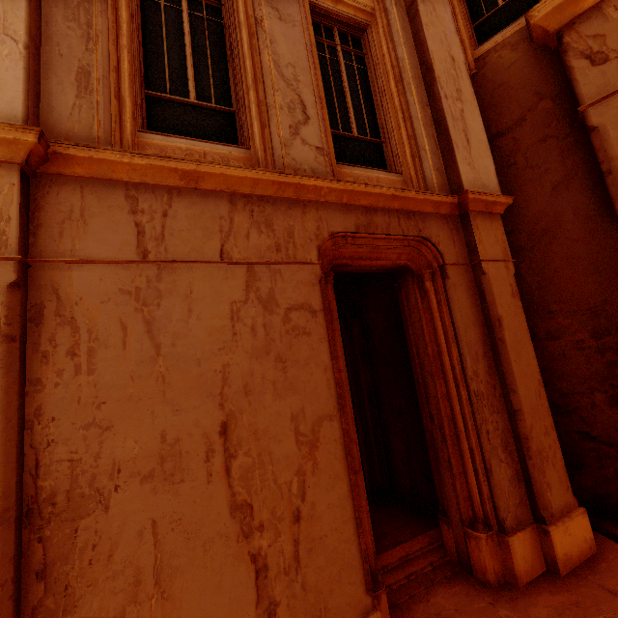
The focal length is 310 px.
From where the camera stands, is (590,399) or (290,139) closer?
(290,139)

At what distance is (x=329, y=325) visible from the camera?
10.8 feet

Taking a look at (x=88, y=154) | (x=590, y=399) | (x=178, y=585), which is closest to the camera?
(x=178, y=585)

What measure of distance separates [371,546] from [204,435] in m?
1.99

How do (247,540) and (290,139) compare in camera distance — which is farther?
(290,139)

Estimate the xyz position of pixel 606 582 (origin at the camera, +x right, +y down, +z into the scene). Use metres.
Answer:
(3.14, 2.88, 3.25)

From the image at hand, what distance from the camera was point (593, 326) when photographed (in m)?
4.60

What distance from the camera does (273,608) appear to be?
242 cm

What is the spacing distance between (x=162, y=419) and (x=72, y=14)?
371cm

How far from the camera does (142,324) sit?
8.19ft

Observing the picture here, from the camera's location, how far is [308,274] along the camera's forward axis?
3.21 meters

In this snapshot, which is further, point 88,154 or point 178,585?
point 88,154

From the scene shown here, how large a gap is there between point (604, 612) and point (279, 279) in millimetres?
4420

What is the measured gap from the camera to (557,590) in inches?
128

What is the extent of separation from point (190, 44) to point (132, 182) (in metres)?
2.33

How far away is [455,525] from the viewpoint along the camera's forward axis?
3795 millimetres

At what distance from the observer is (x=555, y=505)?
3.68 meters

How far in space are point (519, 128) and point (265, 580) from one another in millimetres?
7184

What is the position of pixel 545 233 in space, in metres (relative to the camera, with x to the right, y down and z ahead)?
(3.84, -1.23, 5.03)

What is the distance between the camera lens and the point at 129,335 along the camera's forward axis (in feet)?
8.02

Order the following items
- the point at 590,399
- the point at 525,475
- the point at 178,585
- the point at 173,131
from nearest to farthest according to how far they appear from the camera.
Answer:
the point at 178,585 → the point at 173,131 → the point at 525,475 → the point at 590,399

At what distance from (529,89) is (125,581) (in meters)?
8.14

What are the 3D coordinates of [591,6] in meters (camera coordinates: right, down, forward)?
(4.07, -4.37, 4.46)
